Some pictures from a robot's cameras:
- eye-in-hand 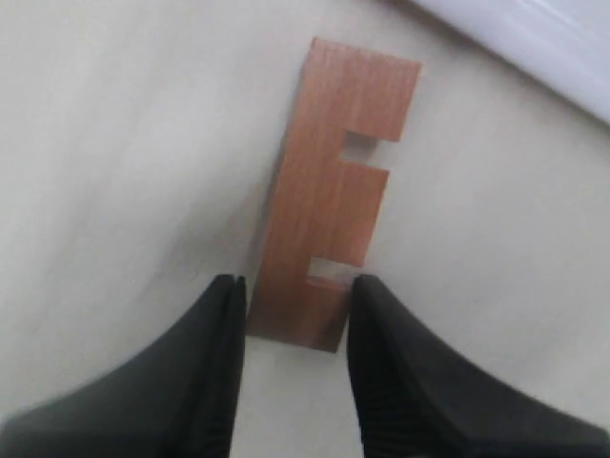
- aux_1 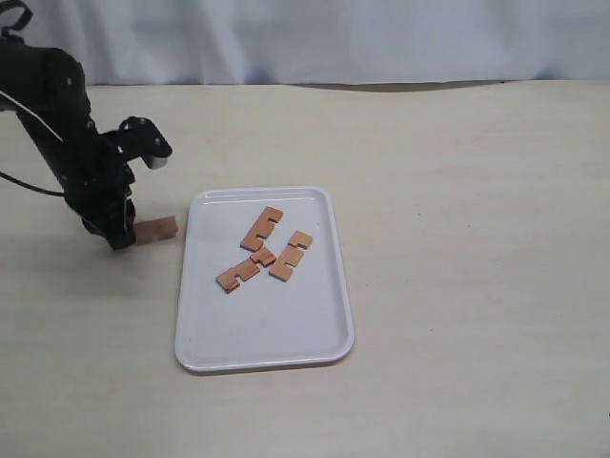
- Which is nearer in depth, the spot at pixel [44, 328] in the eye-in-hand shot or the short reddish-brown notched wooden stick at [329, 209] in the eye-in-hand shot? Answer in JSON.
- {"value": "short reddish-brown notched wooden stick at [329, 209] in the eye-in-hand shot"}
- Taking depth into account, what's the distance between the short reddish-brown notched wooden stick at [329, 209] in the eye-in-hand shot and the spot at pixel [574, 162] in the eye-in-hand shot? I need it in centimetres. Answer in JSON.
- {"value_cm": 6.7}
